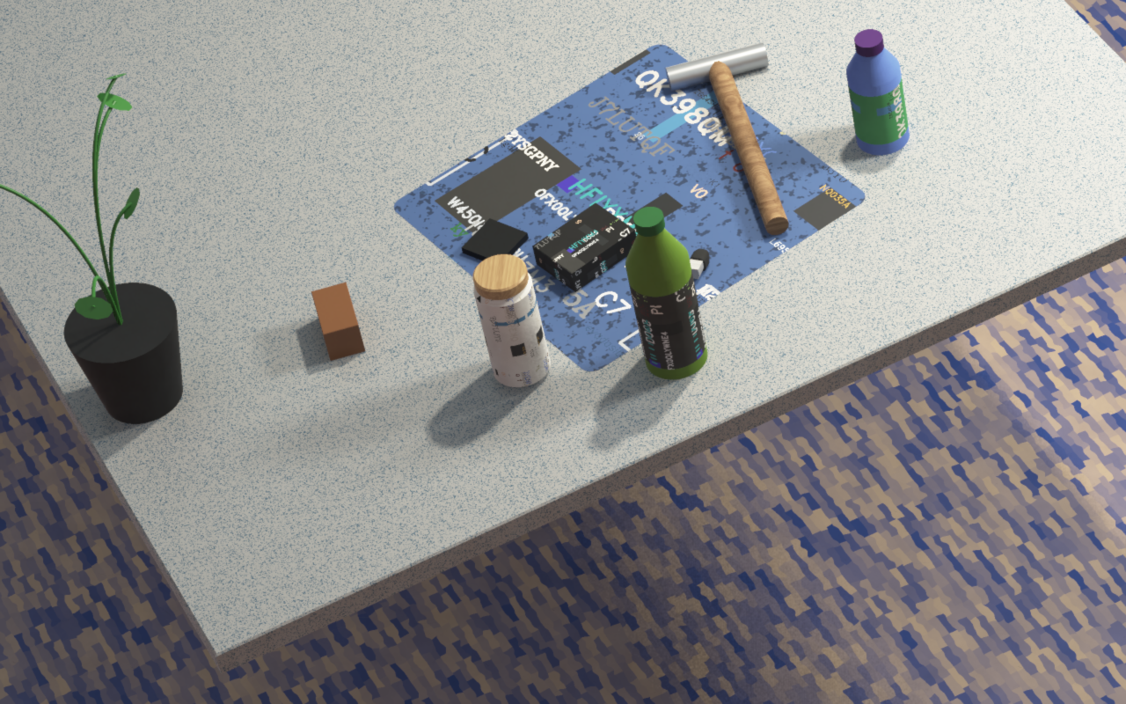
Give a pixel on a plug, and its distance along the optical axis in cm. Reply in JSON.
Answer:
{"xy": [699, 262], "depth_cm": 440.3}

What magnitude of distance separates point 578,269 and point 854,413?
0.997 metres

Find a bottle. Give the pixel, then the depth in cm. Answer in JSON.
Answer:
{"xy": [876, 96], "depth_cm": 444.4}

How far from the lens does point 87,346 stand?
170.39 inches

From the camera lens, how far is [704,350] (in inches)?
169.64

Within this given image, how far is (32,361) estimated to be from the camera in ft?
18.530

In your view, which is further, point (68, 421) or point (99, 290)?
point (68, 421)

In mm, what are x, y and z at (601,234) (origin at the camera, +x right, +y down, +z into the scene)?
(40, -123, 4441)

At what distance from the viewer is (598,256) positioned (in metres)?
4.421

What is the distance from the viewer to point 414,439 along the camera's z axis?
169.55 inches

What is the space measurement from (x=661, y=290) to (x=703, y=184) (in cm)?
31.9

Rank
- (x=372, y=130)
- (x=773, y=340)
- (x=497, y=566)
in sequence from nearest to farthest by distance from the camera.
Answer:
(x=773, y=340) → (x=372, y=130) → (x=497, y=566)

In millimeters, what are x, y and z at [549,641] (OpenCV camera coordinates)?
(-17, 352, 5132)

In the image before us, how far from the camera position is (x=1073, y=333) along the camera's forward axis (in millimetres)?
5365

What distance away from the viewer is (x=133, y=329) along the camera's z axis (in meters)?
4.335

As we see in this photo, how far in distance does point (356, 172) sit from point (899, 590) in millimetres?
929

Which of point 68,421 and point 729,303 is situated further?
point 68,421

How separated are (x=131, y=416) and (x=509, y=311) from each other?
1.399ft

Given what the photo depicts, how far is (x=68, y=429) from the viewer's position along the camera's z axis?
554.2cm
